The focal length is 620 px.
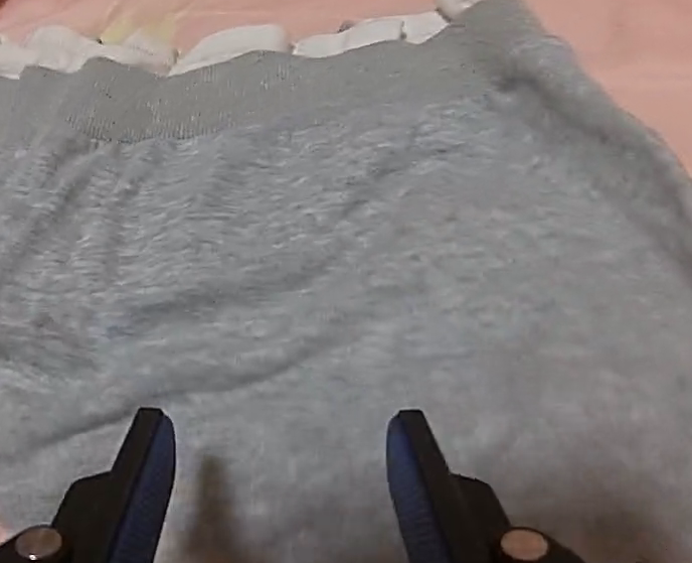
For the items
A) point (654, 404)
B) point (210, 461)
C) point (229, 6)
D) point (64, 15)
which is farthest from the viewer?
point (64, 15)

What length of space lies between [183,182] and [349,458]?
0.118 metres

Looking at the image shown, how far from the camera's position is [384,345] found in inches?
7.04

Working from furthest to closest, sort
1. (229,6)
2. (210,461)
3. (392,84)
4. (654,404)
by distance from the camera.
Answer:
(229,6) → (392,84) → (210,461) → (654,404)

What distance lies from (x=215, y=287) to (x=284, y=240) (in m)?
0.027

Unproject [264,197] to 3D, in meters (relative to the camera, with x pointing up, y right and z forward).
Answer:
(0.029, -0.028, 0.211)

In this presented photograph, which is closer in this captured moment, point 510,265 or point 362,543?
point 362,543

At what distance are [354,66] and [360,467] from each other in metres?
0.165

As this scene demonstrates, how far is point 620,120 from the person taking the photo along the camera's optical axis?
18.4cm

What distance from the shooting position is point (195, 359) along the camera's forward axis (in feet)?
0.590

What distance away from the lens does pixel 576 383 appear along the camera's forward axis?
14.2cm

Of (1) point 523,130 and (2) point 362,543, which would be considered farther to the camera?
(1) point 523,130

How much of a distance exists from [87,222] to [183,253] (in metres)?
0.042

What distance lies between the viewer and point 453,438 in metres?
0.144

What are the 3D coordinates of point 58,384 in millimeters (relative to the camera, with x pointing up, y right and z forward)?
(-31, -84, 167)

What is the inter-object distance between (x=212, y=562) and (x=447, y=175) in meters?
0.147

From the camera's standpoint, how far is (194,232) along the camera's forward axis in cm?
20.1

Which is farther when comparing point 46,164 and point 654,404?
point 46,164

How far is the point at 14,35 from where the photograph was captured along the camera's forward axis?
15.00 inches

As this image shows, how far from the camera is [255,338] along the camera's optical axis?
182mm

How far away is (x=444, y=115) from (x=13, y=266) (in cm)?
16.6

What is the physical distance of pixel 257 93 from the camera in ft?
0.792

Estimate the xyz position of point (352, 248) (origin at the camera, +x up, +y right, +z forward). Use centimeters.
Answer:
(1.0, 0.2, 19.4)
